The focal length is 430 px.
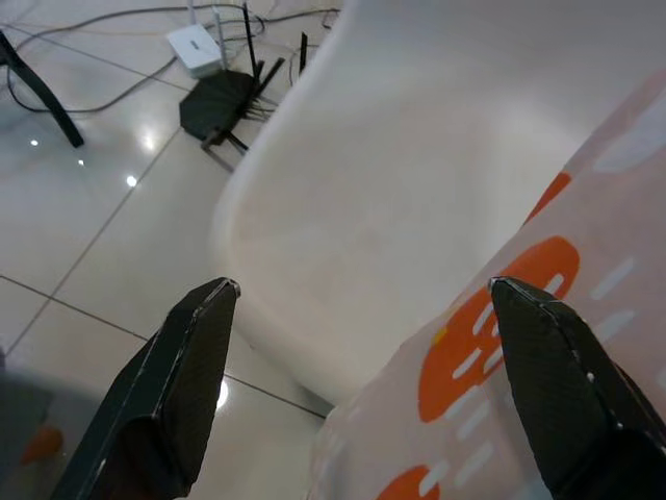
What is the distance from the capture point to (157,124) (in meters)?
0.962

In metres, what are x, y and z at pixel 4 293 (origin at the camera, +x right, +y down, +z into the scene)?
(-0.626, 0.084, 0.788)

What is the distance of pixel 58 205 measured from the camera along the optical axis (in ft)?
2.817

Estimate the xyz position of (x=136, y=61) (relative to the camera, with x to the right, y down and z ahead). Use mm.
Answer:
(-500, -460, 1042)

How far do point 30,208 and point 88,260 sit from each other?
0.177 meters

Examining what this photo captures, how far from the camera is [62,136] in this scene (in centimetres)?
92.5

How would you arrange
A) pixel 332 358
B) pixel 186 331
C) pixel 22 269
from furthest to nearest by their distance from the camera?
pixel 22 269
pixel 332 358
pixel 186 331

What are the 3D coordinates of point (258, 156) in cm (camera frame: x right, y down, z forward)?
(-8.1, -9.2, 42.7)

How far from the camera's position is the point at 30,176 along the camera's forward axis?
2.884 ft

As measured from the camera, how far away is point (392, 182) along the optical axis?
43.7 centimetres

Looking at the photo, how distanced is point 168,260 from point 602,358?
84.7 centimetres

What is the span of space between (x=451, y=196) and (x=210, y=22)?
997mm

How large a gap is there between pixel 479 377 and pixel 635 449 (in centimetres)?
7.9

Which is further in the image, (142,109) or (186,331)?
(142,109)

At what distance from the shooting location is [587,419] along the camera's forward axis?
0.071m

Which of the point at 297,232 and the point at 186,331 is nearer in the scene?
the point at 186,331

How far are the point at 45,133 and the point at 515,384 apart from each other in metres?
1.111

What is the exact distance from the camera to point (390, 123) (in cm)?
45.4

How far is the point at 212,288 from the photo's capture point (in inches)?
3.91

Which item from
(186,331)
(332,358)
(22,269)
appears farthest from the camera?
(22,269)

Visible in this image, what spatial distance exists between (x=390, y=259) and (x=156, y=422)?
348 millimetres

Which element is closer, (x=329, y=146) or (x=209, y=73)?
(x=329, y=146)

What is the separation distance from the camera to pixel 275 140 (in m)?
0.432
